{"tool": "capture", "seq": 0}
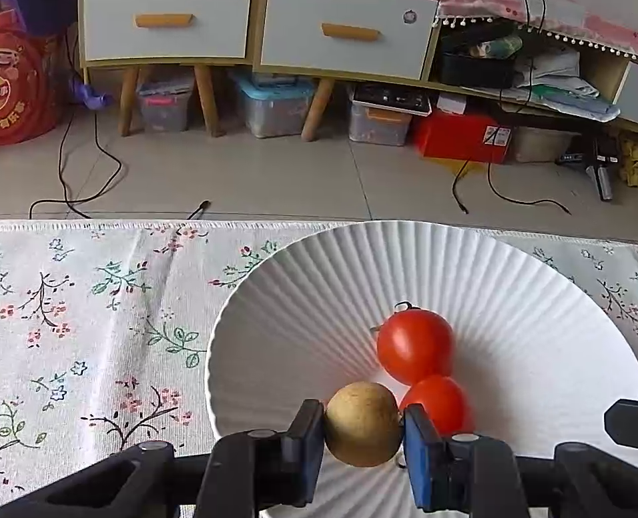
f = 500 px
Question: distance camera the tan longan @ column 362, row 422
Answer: About 13.0 cm from the camera.

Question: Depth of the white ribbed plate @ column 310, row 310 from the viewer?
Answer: It's 24.2 cm away.

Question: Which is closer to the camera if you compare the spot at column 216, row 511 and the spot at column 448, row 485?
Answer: The nearer one is the spot at column 216, row 511.

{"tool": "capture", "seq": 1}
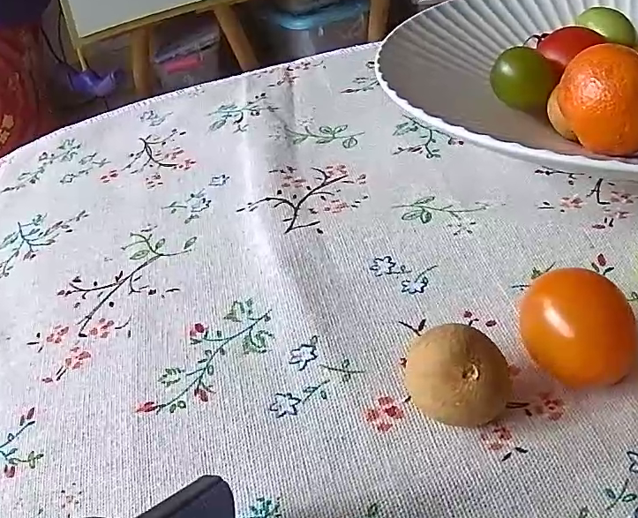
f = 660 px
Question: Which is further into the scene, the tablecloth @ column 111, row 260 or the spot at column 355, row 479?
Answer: The tablecloth @ column 111, row 260 is more distant.

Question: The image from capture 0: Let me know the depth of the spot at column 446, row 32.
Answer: 97.9 cm from the camera.

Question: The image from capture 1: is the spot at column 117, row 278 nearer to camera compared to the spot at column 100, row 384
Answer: Nope

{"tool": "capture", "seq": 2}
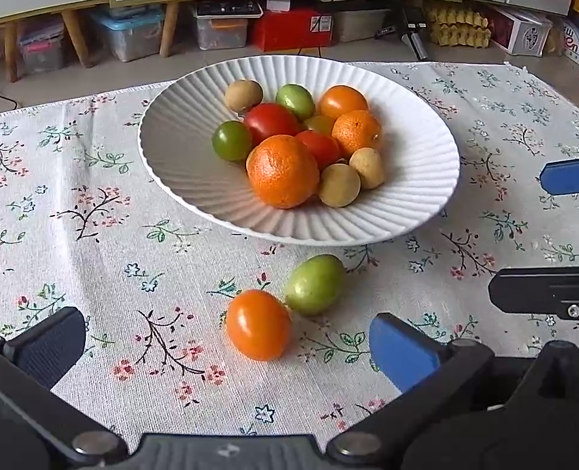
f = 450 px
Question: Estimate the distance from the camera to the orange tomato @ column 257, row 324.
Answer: I'd estimate 19.6 cm.

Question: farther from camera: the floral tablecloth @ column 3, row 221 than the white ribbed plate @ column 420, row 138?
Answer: Nope

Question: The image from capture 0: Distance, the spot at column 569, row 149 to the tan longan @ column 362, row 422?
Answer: approx 133.2 cm

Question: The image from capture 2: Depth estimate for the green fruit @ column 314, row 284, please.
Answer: I'd say 21.9 cm.

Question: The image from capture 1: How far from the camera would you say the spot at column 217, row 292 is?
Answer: I'd say 22.7 cm.

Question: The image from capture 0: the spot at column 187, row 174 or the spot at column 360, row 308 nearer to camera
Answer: Going with the spot at column 360, row 308.

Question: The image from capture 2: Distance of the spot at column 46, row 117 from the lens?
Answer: I'd say 32.5 cm.

